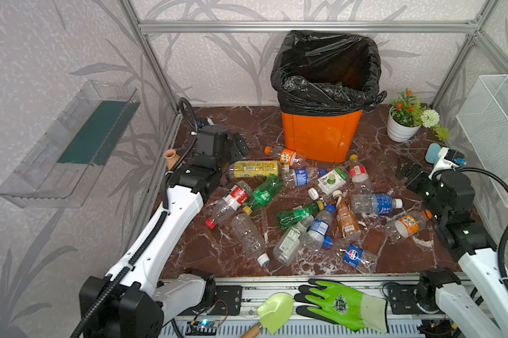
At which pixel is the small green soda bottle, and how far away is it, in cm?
(283, 219), 83.7 cm
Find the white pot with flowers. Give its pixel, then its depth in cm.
(407, 114), 100.5 cm
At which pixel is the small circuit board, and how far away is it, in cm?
(210, 325), 71.0 cm
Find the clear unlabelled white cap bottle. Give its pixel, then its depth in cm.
(248, 234), 81.6 cm
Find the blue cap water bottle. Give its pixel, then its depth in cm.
(314, 237), 81.8 cm
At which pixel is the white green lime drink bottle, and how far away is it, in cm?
(336, 178), 95.6 cm
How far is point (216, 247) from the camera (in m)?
0.848
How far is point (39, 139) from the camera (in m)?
0.612
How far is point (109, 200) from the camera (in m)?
0.845
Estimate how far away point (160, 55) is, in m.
1.061
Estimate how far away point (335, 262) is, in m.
0.816
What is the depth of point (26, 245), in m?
0.587
